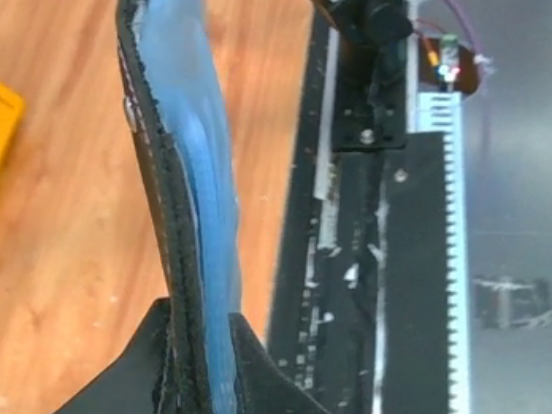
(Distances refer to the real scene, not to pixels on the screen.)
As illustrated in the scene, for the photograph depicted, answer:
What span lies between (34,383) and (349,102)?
0.391 meters

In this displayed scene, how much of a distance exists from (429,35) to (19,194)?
0.445m

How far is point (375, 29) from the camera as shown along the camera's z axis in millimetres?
588

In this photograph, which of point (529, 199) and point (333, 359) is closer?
point (333, 359)

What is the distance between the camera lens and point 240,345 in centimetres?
11.8

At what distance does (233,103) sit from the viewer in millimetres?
702

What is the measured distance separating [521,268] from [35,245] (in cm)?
42.8

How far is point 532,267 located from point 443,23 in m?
0.292

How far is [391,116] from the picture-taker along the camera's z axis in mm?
665

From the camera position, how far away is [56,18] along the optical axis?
80.2 centimetres

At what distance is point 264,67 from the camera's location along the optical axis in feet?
2.376

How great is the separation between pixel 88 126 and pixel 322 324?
32.7cm

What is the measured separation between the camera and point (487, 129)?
2.148 feet

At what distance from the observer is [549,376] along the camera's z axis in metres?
0.522

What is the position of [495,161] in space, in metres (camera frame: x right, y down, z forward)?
(0.194, -0.040, 0.634)

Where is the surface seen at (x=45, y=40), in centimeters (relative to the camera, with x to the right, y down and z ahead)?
(-26.9, -19.3, 78.2)

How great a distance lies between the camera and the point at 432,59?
706mm

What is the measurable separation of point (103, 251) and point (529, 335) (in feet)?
1.195

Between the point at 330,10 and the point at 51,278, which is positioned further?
the point at 51,278

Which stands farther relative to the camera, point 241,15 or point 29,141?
point 241,15

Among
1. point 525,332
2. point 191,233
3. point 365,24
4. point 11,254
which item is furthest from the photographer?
point 11,254

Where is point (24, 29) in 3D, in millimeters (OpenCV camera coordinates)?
(-299, -211, 796)

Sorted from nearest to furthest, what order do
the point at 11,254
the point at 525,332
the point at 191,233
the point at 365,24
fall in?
1. the point at 191,233
2. the point at 525,332
3. the point at 365,24
4. the point at 11,254
